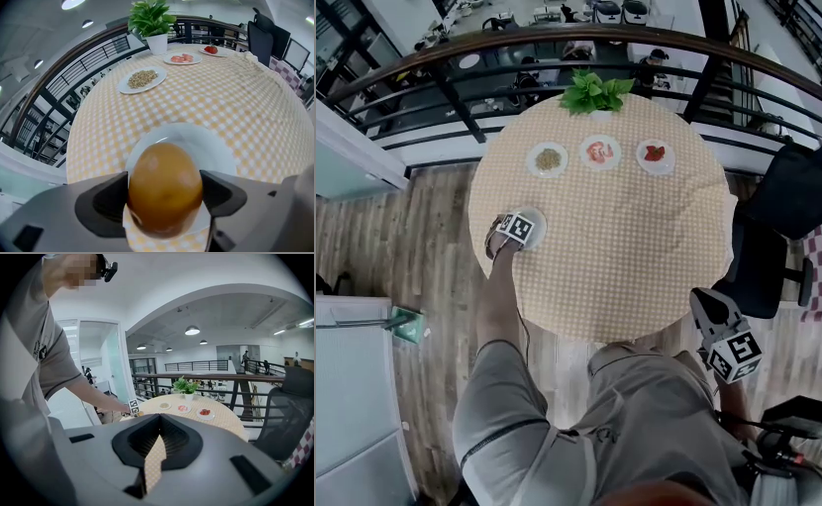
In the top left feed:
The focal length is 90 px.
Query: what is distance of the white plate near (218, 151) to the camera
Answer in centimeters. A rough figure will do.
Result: 11 cm
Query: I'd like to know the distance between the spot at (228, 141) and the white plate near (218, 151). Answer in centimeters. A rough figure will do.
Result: 3 cm
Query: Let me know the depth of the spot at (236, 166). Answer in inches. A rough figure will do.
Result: 4 in
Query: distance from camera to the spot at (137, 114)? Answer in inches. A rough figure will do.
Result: 7 in
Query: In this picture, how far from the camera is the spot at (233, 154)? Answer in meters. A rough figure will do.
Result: 0.10 m
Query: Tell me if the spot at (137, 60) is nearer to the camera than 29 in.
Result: Yes
